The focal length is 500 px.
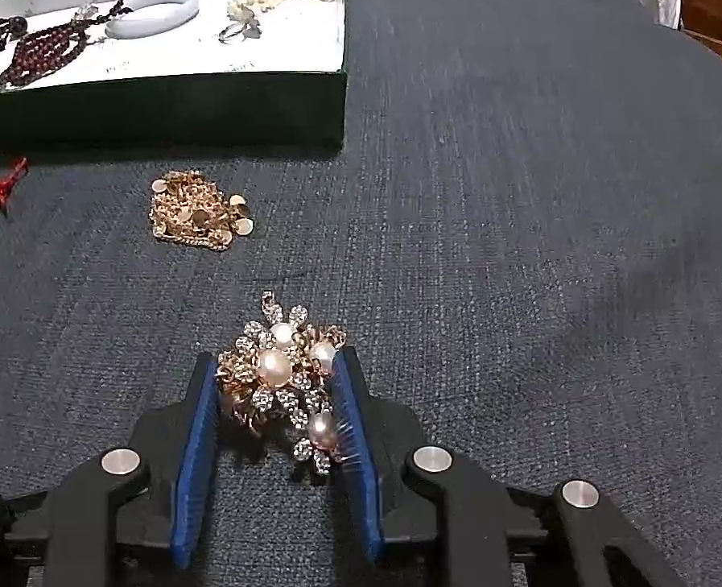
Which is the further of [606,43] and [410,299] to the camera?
[606,43]

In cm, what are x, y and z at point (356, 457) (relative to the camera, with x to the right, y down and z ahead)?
(0.0, 3.0, 8.8)

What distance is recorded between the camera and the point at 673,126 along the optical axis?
0.24 meters

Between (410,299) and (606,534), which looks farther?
(410,299)

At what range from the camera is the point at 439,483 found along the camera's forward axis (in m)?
0.08

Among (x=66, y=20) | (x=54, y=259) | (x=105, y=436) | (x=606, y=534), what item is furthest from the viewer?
(x=66, y=20)

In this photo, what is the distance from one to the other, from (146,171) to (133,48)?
5.08 inches

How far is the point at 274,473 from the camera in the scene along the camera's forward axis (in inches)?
4.84

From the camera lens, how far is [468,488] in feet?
0.26

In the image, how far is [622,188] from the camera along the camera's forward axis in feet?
0.66

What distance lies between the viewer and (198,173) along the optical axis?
0.574 feet

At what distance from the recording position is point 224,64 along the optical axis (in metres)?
0.24

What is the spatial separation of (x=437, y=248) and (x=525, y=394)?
6.0cm

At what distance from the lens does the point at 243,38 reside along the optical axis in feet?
0.85

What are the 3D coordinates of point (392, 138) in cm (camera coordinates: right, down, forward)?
(1.5, -6.7, 20.9)

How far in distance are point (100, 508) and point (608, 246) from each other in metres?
0.19

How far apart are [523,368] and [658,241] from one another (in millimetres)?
95

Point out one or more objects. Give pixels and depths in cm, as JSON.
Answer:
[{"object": "round table", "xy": [553, 189], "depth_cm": 19.7}]
